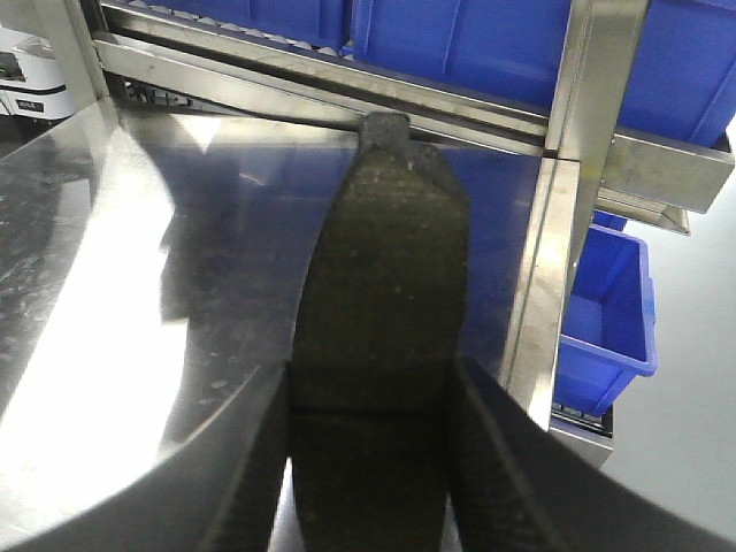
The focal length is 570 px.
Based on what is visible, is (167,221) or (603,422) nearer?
(167,221)

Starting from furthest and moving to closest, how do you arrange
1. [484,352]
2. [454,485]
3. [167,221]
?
[167,221] > [484,352] > [454,485]

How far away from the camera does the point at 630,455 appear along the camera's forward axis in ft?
4.15

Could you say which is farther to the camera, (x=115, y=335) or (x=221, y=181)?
(x=221, y=181)

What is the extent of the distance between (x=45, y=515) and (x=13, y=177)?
409mm

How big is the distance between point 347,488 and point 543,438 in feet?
0.17

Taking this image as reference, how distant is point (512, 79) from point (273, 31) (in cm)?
33.9

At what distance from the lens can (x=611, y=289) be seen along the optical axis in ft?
4.13

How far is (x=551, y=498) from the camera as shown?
68mm

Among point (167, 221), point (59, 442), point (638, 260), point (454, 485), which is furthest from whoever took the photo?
point (638, 260)

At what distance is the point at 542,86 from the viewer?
0.68 metres

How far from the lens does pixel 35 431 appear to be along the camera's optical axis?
357 millimetres

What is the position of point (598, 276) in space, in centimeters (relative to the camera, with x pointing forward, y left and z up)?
(127.4, -51.8, -4.3)

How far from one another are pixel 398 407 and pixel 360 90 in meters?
0.63

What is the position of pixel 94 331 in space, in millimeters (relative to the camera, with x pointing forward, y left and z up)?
(425, 202, -56)

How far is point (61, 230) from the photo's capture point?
20.60 inches

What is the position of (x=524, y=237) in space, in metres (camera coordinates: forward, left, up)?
(0.519, -0.144, 0.018)

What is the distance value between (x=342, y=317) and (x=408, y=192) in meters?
0.03

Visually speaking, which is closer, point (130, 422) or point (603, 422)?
point (130, 422)

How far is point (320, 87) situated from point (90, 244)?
342 millimetres

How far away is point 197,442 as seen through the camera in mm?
86

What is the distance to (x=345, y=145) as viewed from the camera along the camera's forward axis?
656 millimetres

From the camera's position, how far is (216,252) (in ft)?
1.65
